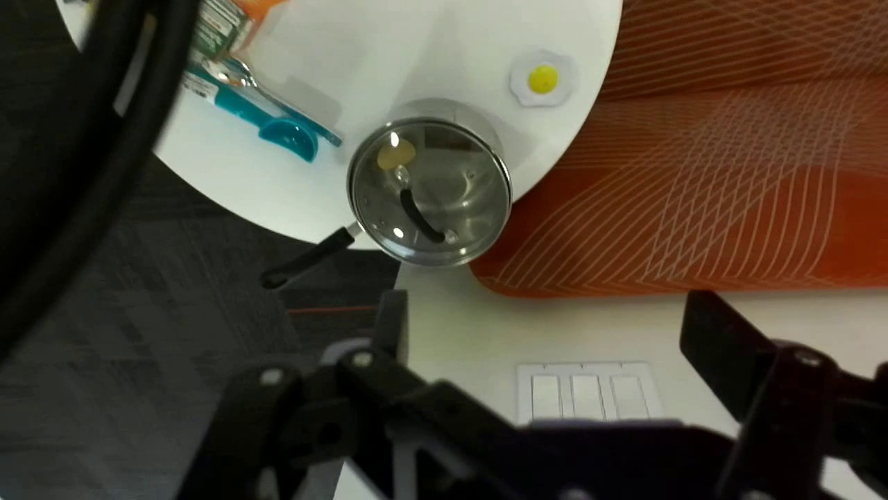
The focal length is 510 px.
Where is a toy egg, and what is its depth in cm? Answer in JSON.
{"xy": [543, 79], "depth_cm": 48.7}
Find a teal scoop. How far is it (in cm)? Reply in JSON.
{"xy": [291, 137], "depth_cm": 54.3}
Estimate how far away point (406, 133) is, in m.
0.477
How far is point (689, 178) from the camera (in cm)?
65.7
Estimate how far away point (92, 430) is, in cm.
262.6
